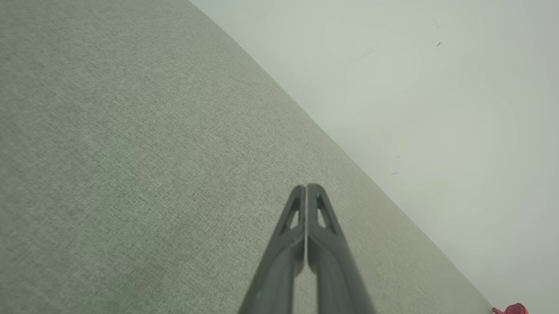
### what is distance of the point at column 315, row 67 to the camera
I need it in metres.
0.606

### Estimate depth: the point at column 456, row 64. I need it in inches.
21.2

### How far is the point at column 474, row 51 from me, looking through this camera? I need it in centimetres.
52.2

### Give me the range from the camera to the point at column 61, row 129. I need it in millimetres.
182

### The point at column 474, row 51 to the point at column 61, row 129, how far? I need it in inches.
25.6

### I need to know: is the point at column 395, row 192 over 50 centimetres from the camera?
yes

